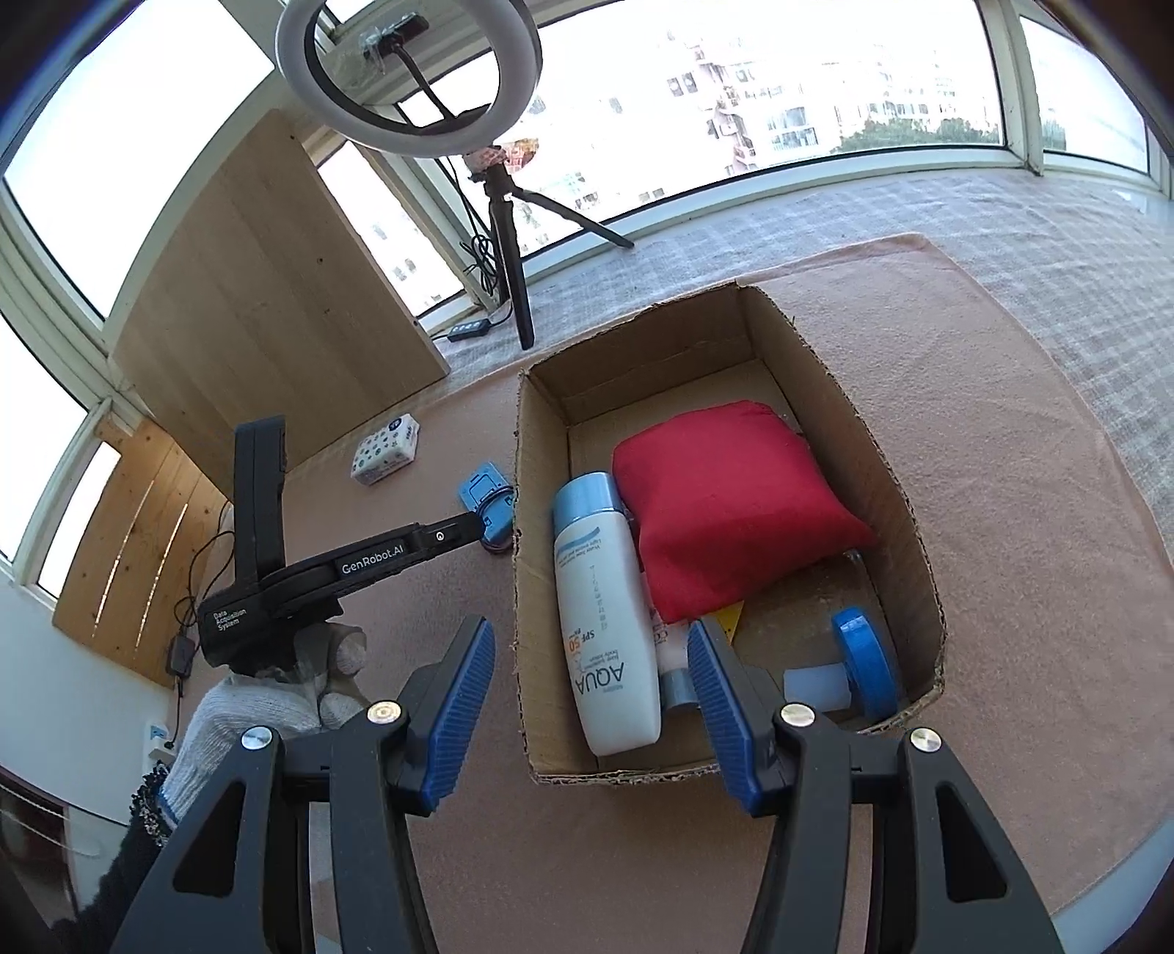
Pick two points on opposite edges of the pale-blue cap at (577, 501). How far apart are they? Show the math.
Physical size: about 3.8 cm
Opposite edges: (552, 511), (616, 488)
Size in pixels = sqrt((616 - 552)^2 + (511 - 488)^2) = 68 px
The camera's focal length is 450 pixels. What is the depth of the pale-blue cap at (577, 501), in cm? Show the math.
Depth = focal length * physical size / size in pixels = 450 * 3.8 / 68 = 25.1 cm
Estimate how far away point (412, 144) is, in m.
0.301
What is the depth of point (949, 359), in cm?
22.2
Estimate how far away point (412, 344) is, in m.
0.457
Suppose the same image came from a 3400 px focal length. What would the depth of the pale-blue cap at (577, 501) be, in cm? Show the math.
Depth = focal length * physical size / size in pixels = 3400 * 3.8 / 68 = 190.0 cm
